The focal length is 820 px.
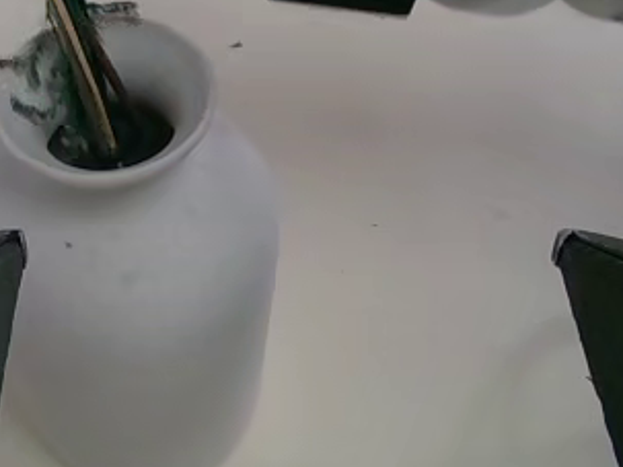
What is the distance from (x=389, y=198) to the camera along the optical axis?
32.6 cm

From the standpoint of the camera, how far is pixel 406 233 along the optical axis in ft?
1.042

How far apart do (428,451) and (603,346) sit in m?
0.182

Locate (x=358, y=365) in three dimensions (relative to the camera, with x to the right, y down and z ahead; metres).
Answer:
(0.016, 0.045, 0.287)

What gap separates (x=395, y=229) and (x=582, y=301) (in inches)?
8.39

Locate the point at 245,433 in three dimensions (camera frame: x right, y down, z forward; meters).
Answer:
(-0.022, 0.065, 0.268)

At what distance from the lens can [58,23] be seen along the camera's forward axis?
0.138 metres

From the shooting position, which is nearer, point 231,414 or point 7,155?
point 7,155

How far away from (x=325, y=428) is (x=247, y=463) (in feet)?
0.093

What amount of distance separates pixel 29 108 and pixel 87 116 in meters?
0.012

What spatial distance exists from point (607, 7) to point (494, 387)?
150mm

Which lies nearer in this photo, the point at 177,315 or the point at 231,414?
the point at 177,315

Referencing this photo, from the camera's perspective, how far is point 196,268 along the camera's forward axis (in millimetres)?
175

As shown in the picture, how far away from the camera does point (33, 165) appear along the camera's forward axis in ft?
0.478

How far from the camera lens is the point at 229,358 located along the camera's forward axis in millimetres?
204

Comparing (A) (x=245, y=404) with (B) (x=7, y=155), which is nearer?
(B) (x=7, y=155)

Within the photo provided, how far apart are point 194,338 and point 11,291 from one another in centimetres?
8.5

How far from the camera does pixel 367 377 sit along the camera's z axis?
284mm

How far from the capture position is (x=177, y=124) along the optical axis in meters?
0.162

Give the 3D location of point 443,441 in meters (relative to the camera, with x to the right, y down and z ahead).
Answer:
(0.042, 0.068, 0.275)

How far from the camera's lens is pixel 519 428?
27.9 centimetres
